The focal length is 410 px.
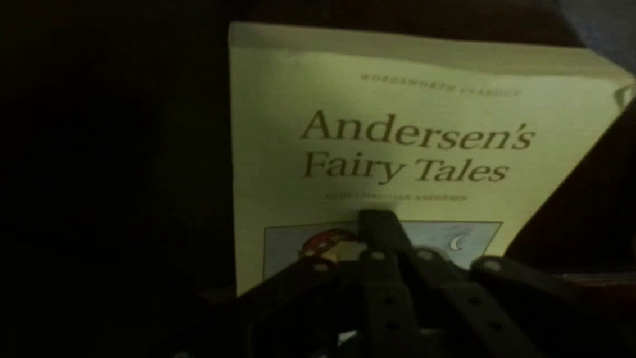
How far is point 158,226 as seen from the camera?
186 millimetres

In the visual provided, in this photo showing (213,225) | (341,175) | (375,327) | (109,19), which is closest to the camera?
(375,327)

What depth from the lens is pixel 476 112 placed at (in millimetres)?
135

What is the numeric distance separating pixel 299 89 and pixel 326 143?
23mm

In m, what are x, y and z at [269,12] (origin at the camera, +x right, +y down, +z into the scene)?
(-0.015, -0.051, 0.127)

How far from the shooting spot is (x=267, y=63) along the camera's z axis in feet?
0.39

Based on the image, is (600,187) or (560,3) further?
(600,187)

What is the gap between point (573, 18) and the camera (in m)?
0.14

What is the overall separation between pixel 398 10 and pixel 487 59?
3.2cm

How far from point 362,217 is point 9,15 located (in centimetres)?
12.9

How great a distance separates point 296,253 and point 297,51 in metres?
0.09

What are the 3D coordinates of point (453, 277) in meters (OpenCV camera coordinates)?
(0.037, 0.027, 0.113)

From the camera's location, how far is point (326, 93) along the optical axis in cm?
12.6

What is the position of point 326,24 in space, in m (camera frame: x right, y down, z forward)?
(0.002, -0.049, 0.131)

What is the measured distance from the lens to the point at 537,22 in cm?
13.7

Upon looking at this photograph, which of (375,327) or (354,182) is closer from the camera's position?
(375,327)

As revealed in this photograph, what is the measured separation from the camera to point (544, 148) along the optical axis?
148 mm

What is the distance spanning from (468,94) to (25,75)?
0.464ft

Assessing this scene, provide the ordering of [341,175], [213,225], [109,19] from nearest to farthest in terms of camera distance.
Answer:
[109,19]
[341,175]
[213,225]

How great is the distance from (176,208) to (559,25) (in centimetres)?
16.1

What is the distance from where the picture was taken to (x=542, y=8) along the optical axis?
5.28 inches

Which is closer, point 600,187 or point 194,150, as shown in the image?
point 194,150

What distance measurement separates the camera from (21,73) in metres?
0.13
